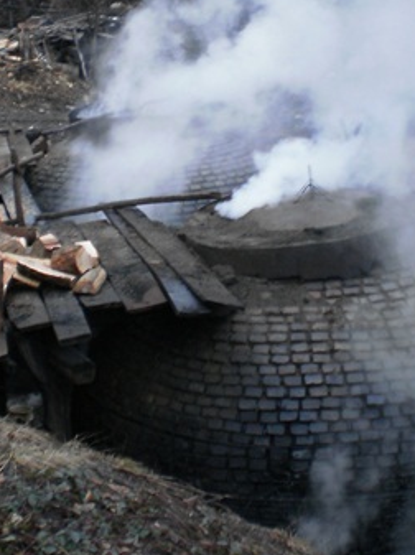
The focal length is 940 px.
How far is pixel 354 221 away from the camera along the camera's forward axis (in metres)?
6.95

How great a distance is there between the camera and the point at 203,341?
21.9 ft

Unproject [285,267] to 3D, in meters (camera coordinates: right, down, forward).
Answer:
(0.57, -0.08, 6.85)

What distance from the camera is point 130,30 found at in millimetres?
15215

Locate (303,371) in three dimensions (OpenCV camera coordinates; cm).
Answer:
(65, 61, 640)

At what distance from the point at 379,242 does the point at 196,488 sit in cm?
219

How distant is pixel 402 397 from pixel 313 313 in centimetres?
82

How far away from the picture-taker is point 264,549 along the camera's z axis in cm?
513

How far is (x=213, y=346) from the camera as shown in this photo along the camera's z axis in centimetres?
663

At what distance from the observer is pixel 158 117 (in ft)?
33.6

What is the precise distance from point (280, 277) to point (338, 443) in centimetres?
127

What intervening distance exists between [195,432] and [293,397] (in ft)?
2.37

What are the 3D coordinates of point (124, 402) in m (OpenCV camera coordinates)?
(-0.59, 0.88, 6.99)

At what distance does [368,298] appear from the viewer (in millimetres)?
6681

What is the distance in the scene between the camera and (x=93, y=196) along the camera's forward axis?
31.5ft

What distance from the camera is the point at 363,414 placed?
20.7 feet

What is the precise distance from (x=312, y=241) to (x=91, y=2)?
18.1 metres

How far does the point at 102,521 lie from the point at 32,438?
114 cm
